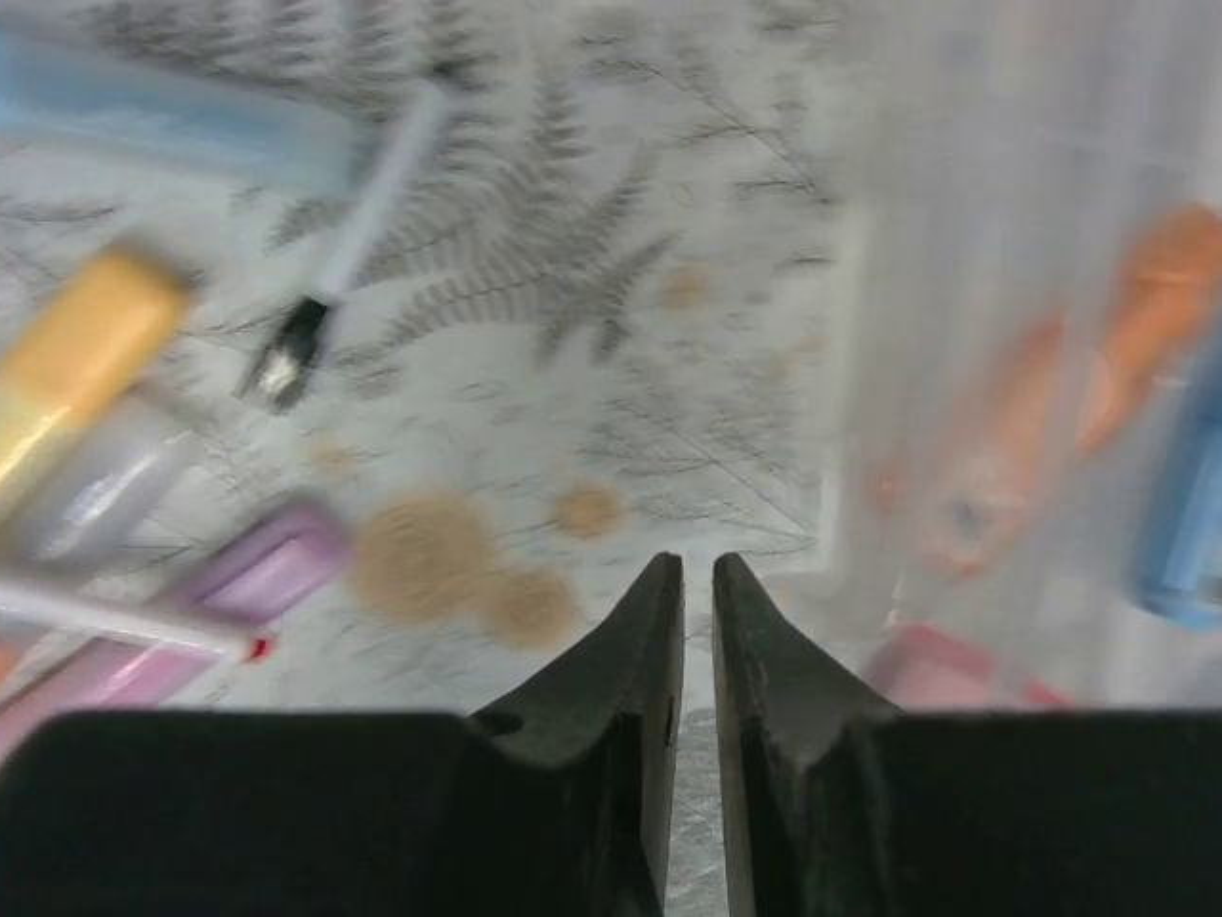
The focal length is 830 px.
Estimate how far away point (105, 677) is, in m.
0.23
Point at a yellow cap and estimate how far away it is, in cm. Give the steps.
Position in the image: (83, 352)
Opposite edges: (38, 406), (153, 264)
Span in the image = √((153 − 38)² + (406 − 264)²) = 183 px
Real span ≈ 4.4 cm
Distance from the camera = focal length × real span ÷ span in the image = 830 × 4.4 ÷ 183 = 20.0 cm
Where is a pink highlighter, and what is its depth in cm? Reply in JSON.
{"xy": [279, 558], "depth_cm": 23.0}
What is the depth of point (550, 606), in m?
0.28
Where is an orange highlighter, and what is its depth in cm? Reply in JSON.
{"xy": [1179, 266], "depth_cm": 14.7}
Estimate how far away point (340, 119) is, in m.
0.21
